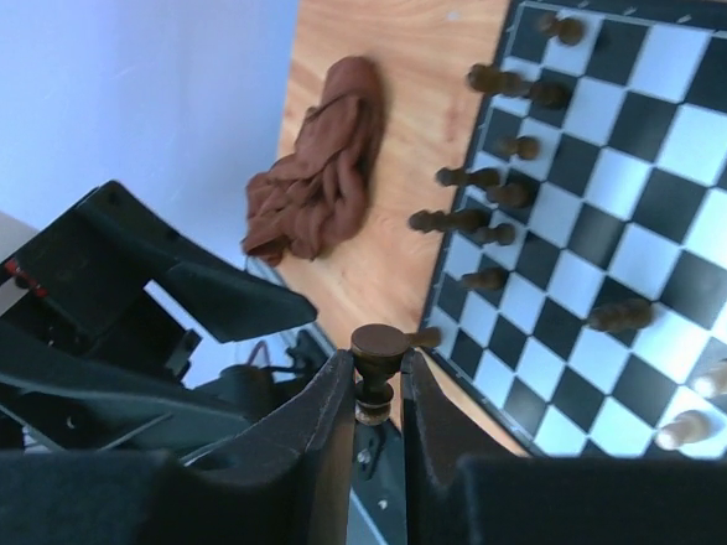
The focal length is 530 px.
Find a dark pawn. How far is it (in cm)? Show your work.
Location: (492, 278)
Edges: (462, 278), (507, 278)
Apparent size = 507 − 462 = 45 px
True size ≈ 3.2 cm
Depth = focal length × true size ÷ apparent size = 530 × 3.2 ÷ 45 = 37.7 cm
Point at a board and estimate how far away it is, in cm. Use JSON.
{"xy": [692, 143], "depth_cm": 25.7}
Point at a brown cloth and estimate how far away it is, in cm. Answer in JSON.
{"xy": [306, 197], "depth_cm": 53.5}
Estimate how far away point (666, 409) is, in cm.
27.9
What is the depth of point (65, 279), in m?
0.240
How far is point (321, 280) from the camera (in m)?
0.629
